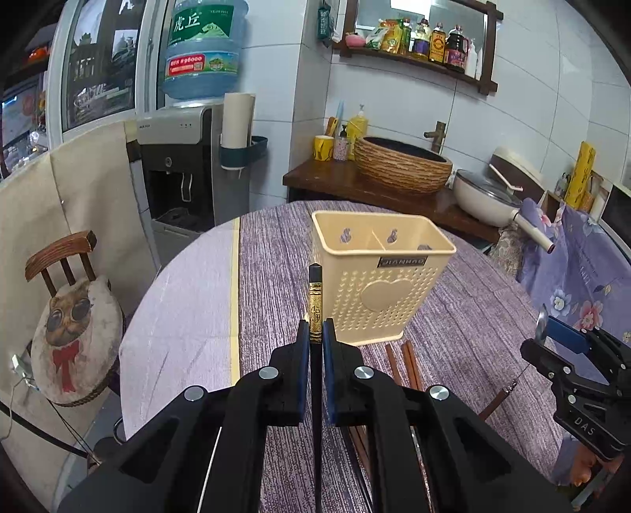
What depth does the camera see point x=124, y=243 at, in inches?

roughly 26.8 in

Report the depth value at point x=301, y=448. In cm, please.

roughly 18.9 cm

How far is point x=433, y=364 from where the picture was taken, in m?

roughly 0.279 m

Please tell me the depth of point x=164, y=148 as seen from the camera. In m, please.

roughly 0.575 m

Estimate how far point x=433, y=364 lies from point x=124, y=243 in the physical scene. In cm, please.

roughly 97.4 cm

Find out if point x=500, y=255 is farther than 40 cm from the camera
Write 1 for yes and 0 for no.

1

